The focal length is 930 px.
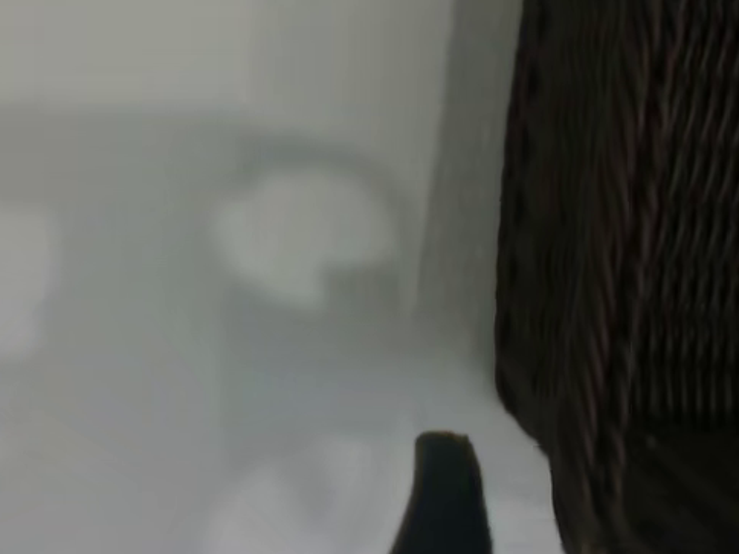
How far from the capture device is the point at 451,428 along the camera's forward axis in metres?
0.33

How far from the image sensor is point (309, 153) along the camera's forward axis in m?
0.32

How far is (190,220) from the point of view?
307mm

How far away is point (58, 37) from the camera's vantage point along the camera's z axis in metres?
0.29

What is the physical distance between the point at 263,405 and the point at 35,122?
0.12 metres

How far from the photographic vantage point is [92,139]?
0.979 feet

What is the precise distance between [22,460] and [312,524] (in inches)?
3.87

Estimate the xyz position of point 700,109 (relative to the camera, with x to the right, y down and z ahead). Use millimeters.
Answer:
(113, -58, 327)

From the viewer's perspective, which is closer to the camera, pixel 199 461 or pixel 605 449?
pixel 605 449

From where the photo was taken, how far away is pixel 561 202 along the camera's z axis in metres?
0.27

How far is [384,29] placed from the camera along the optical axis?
318 millimetres

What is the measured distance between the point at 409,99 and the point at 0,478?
0.18 meters

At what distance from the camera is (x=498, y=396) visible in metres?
0.33

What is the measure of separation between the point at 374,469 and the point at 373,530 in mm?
22

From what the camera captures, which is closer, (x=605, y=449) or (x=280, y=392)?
(x=605, y=449)

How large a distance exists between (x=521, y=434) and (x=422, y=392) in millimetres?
41

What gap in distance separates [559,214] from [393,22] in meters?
0.10

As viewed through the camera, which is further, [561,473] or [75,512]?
[75,512]

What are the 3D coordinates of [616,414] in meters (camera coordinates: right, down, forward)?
(0.058, 0.032, 0.221)

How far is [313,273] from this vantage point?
0.32 m

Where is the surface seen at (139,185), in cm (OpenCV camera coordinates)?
(-7.5, -3.0, 30.3)
